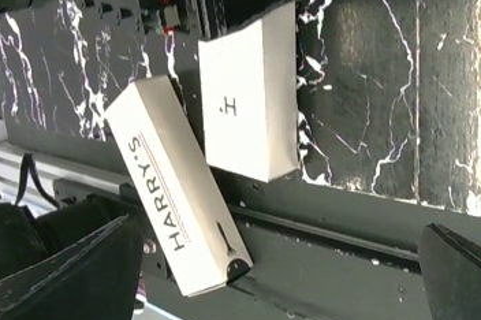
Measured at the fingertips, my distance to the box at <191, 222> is 0.257 m.
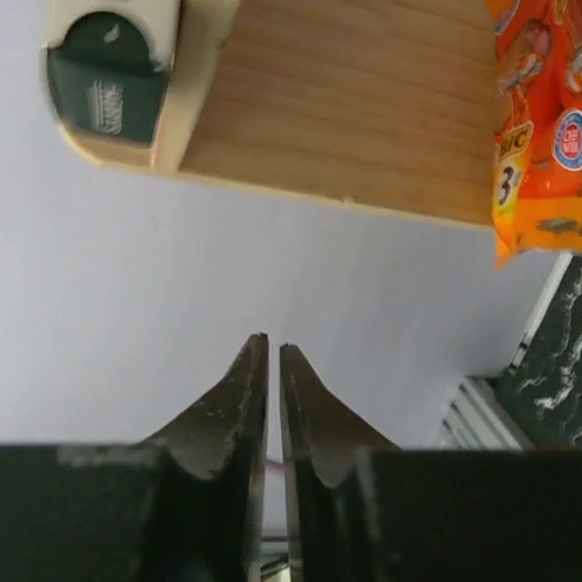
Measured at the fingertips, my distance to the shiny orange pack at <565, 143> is 0.170 m.
